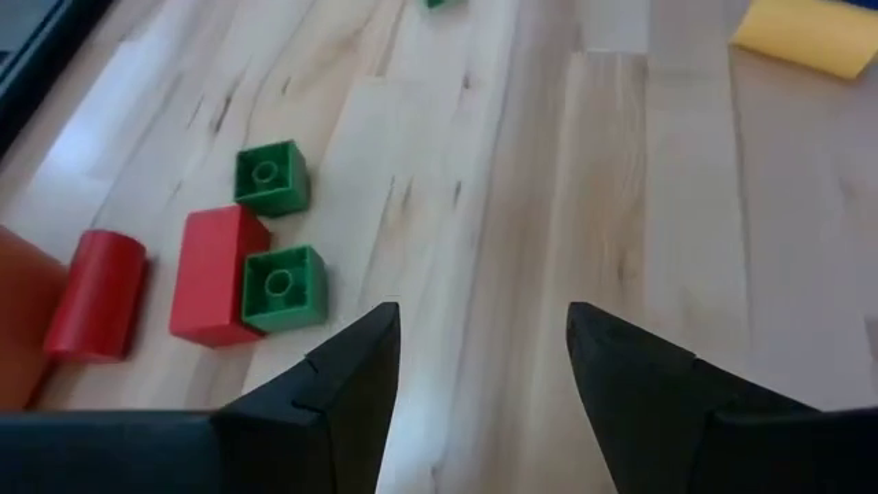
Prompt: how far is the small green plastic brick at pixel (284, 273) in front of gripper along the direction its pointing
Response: Estimated 9.3 centimetres.

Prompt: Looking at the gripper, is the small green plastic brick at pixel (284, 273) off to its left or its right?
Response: The answer is left.

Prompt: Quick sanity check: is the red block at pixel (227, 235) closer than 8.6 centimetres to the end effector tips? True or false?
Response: false

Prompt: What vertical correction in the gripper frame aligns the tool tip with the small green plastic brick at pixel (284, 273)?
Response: Move the gripper 2.5 centimetres down.

